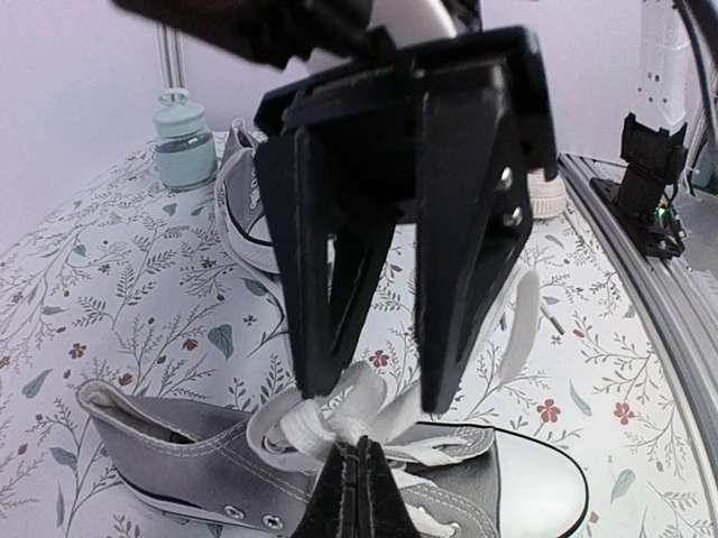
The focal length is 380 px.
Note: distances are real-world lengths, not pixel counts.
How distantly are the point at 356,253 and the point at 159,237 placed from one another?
0.305 m

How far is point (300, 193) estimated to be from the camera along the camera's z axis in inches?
4.27

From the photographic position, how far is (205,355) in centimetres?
25.3

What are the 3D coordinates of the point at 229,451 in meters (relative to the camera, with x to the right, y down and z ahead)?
(-0.051, 0.076, 0.136)

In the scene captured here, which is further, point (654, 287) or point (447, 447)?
point (654, 287)

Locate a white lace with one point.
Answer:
[337, 420]

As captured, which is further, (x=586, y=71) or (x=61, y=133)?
(x=586, y=71)

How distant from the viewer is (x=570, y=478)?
0.143m

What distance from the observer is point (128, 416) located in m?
0.153

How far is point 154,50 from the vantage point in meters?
0.563

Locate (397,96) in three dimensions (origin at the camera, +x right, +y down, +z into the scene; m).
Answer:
(0.011, -0.045, 0.097)

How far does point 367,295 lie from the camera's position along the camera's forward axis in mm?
138

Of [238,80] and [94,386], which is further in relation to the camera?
[238,80]

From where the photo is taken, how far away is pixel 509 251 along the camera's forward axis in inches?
4.55

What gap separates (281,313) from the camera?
29.0 centimetres

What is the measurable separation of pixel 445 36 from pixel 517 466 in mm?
178

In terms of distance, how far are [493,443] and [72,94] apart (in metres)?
0.625

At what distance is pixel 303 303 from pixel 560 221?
0.411 meters
